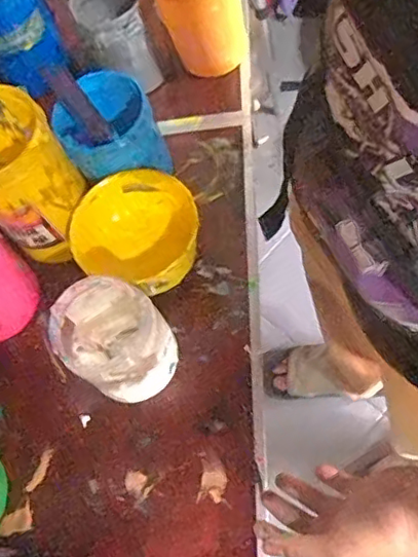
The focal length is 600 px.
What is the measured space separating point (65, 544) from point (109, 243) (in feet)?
0.868

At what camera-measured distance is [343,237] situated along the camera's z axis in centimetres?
35.8

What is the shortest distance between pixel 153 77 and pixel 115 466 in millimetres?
410

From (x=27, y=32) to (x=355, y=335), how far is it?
0.629 metres

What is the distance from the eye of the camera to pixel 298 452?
1.164m

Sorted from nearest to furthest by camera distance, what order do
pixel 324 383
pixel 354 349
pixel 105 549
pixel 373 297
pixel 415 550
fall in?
pixel 415 550
pixel 373 297
pixel 105 549
pixel 354 349
pixel 324 383

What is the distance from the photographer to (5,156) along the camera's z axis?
1.898ft

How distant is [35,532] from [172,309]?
0.223 meters

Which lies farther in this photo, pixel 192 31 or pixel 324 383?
pixel 324 383

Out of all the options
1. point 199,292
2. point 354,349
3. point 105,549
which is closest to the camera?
point 105,549

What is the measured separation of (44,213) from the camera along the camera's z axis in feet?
1.738

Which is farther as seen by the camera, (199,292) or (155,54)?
(155,54)

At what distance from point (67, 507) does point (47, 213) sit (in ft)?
0.827

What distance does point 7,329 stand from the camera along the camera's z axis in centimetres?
56.9

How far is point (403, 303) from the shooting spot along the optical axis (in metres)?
0.360

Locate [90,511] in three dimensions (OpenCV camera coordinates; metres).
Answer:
(-0.099, 0.195, 0.499)

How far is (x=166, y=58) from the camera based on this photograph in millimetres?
660

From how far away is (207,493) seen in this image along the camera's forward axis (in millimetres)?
489

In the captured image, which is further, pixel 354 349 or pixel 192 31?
pixel 354 349

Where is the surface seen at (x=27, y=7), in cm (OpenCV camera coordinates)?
(-18.3, -27.2, 62.6)

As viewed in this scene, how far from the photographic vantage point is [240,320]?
1.810 ft

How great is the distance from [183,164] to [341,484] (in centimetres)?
35.5

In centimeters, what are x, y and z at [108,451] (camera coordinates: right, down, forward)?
(-8.8, 15.1, 52.1)
